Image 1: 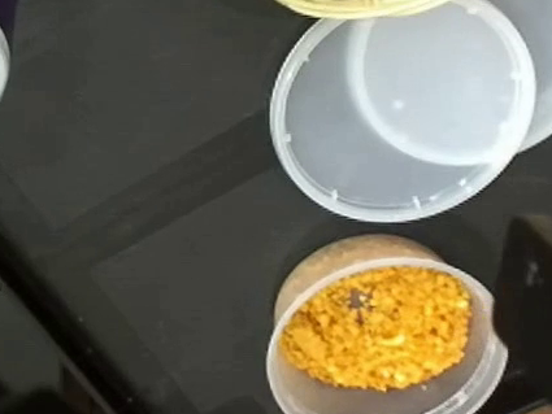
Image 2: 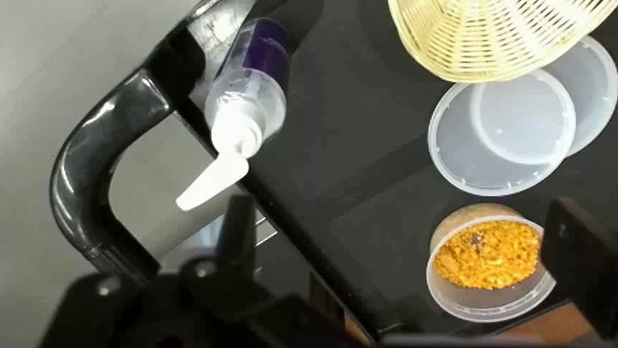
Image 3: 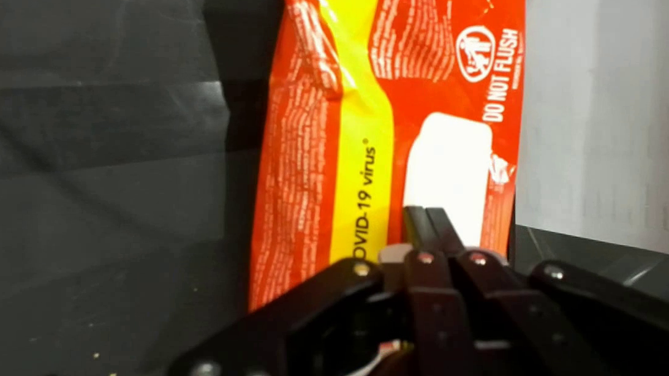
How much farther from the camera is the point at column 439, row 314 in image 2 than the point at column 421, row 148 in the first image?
83 millimeters

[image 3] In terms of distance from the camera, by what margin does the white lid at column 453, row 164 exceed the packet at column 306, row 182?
30 millimeters

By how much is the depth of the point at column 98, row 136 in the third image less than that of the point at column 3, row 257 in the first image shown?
314 millimeters

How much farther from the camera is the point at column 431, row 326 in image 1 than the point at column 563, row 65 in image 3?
210 millimeters

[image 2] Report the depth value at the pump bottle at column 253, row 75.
299 millimeters

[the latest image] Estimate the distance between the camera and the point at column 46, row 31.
166 millimeters

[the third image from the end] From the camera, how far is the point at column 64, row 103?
454 millimeters

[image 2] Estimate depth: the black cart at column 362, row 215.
512 millimeters

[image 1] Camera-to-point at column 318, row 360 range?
543 millimeters

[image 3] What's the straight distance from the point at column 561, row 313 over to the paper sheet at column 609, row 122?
266 millimeters

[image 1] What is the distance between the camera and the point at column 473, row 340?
532 millimeters

